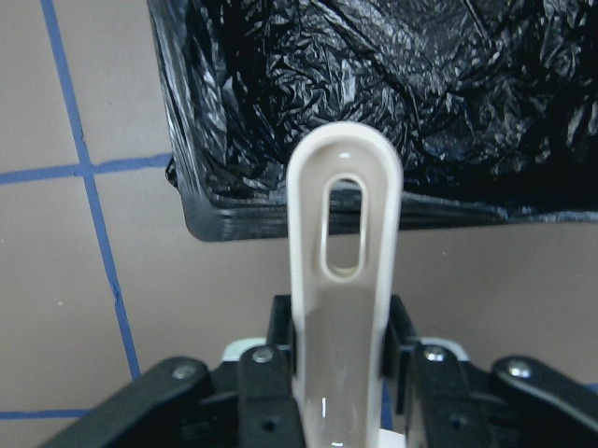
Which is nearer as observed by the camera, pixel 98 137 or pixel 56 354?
pixel 98 137

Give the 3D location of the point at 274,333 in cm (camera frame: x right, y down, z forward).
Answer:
(-0.9, 3.2, 12.5)

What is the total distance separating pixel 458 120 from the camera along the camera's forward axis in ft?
0.98

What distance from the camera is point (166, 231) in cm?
36.7

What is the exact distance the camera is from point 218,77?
0.951 feet

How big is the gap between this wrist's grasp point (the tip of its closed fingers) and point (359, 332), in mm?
9

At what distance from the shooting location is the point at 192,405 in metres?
0.10

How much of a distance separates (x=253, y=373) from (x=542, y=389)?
64 millimetres

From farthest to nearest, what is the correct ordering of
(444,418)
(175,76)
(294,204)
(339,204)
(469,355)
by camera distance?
(469,355), (175,76), (339,204), (294,204), (444,418)

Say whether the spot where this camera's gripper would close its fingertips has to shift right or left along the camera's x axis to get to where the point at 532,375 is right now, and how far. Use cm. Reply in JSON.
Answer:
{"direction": "right", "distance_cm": 4.0}

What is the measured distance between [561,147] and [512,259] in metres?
0.10

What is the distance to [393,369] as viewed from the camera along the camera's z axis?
0.13 metres

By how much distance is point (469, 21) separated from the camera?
0.29 m

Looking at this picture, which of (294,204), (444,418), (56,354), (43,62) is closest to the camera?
(444,418)

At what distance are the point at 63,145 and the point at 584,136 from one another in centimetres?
39.0

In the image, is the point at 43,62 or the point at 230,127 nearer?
the point at 230,127

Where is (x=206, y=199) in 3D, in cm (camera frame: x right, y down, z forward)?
(-7.0, -1.6, 30.6)

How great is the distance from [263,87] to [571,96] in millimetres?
205

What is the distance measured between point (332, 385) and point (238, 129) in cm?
19.0

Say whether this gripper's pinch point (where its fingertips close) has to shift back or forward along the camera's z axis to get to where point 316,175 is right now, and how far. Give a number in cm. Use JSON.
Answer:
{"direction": "back", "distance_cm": 2.0}

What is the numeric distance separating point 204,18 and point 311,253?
0.21 meters

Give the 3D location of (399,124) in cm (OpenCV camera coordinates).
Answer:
(6.4, -6.7, 30.0)

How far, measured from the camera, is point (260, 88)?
0.30 metres

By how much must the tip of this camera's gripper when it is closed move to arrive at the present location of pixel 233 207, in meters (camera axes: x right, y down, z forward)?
(-0.063, -0.049, 0.147)

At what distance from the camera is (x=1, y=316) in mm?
399

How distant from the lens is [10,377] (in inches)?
16.37

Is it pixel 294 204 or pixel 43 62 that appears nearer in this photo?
pixel 294 204
